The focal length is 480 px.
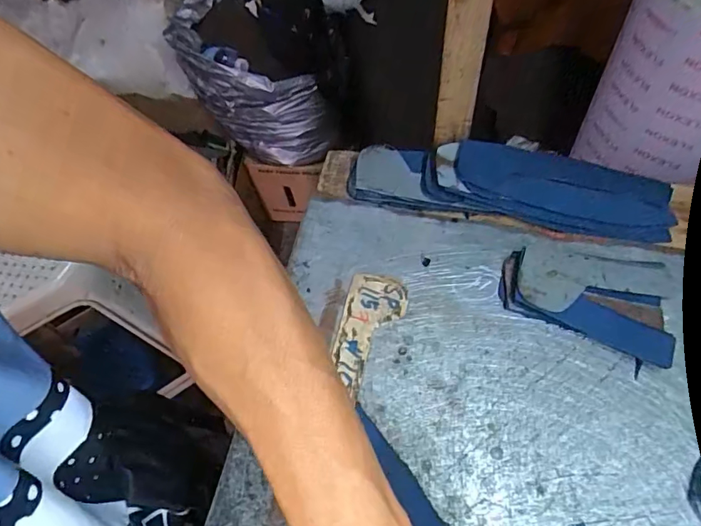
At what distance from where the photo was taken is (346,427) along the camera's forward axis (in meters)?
0.238

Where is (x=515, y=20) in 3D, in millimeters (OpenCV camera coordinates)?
(357, -523, 1035)

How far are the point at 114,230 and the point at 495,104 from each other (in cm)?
137.3

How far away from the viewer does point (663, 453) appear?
37.8cm

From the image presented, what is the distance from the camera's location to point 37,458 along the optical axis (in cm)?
25.2

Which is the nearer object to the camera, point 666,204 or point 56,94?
point 56,94

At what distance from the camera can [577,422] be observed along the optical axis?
1.291ft

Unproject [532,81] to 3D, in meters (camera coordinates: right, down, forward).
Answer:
(0.486, -0.483, 1.275)

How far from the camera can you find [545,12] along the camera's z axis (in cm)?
102.1

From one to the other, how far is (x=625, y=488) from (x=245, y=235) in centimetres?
34.9

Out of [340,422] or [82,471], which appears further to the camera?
[82,471]

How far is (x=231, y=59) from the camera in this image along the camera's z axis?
113.9 centimetres

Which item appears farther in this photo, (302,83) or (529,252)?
(302,83)

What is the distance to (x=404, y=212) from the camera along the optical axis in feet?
1.660

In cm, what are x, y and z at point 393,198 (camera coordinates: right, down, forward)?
(4.6, -6.9, 50.8)

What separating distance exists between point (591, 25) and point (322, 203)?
3.032ft

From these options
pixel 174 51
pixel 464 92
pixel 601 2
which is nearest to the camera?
pixel 464 92

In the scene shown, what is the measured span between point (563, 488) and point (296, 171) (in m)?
1.168

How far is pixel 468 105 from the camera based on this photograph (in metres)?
0.484

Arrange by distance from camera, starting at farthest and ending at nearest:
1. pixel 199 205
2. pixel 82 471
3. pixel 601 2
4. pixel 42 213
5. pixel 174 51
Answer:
pixel 174 51, pixel 601 2, pixel 82 471, pixel 199 205, pixel 42 213

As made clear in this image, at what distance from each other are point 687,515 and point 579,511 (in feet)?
0.253

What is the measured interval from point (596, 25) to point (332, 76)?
62.1 centimetres

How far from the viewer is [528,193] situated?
48.1cm
